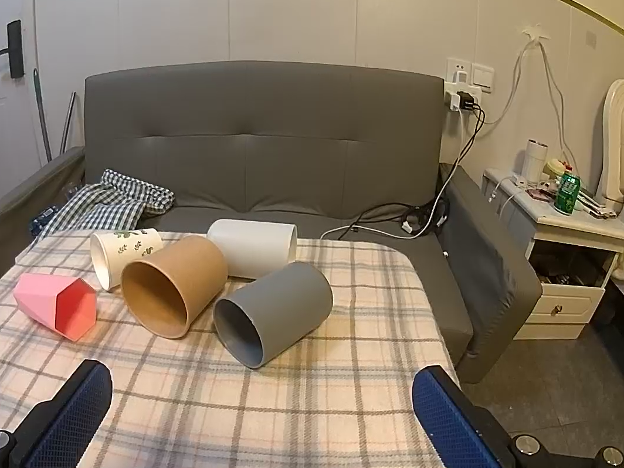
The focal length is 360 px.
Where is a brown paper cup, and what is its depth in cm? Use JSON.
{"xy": [154, 299], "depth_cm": 39.0}
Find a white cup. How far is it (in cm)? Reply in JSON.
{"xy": [112, 248], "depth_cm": 39.4}
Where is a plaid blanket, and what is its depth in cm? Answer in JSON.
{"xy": [311, 450], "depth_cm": 25.2}
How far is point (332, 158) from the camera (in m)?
1.001
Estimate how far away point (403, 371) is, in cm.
31.9
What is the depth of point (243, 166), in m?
1.050
